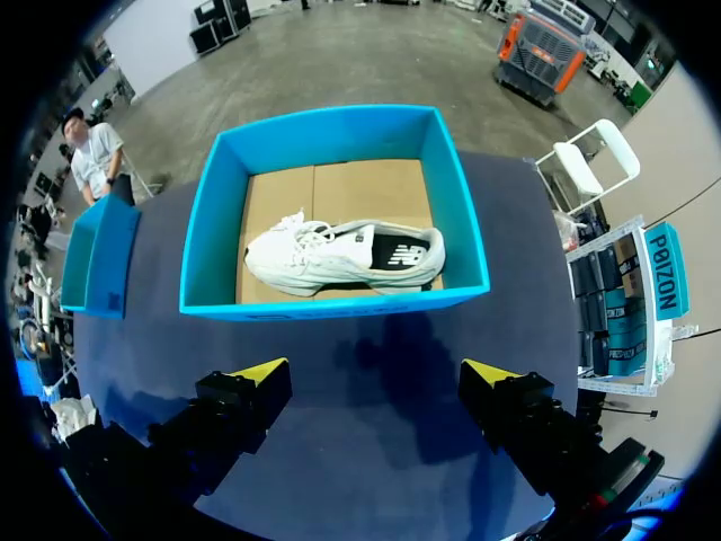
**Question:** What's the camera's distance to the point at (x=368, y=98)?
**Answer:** about 1526 mm

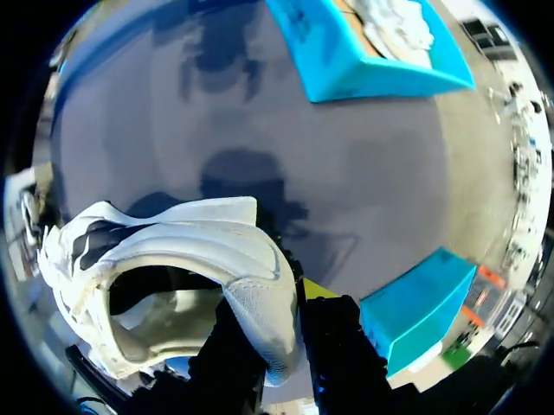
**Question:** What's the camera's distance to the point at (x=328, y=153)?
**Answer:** about 262 mm

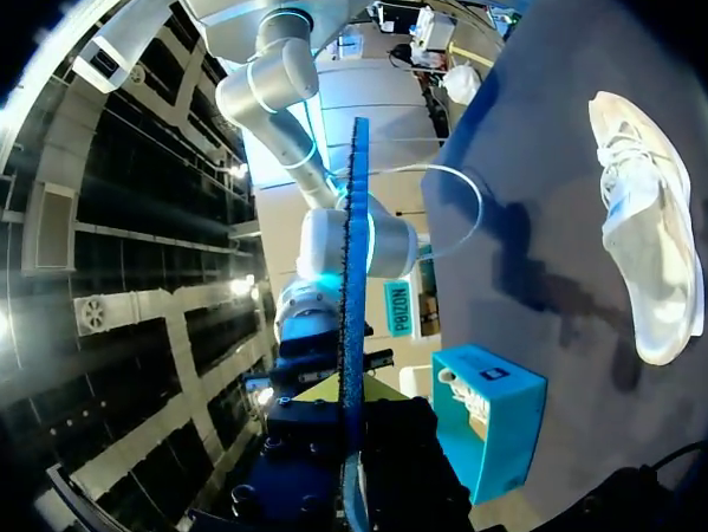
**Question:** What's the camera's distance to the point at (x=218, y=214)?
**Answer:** about 5440 mm

